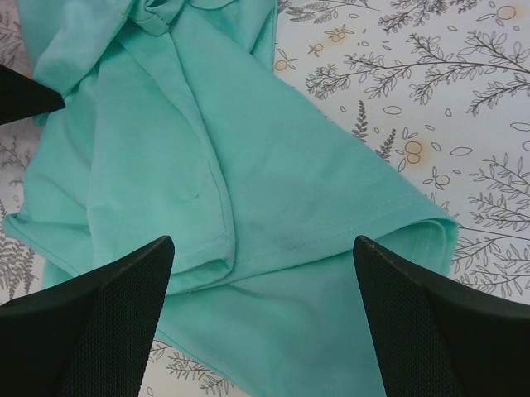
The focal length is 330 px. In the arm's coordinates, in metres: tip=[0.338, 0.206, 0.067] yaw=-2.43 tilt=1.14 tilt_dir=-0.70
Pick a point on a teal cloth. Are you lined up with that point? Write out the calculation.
Teal cloth: at (179, 140)
Where the gripper would land if it went straight down: (287, 251)
Offset right in the image ≈ -0.071 m
Offset up in the image ≈ 0.076 m
Image right, in the arm's axes = (cos(yaw), sin(yaw)) = (cos(-2.43), sin(-2.43)) = (-0.757, -0.653)
Image up, in the arm's axes = (-sin(yaw), cos(yaw)) = (0.653, -0.757)
Move = offset right × image right + offset up × image up = -0.071 × (-0.757, -0.653) + 0.076 × (0.653, -0.757) = (0.103, -0.011) m
Goal = tip + move = (0.338, 0.206) + (0.103, -0.011) = (0.441, 0.195) m
Distance to move = √(0.103² + (-0.011)²) = 0.104 m
Lined up (within 0.02 m)? 0.104 ≥ 0.02, so no
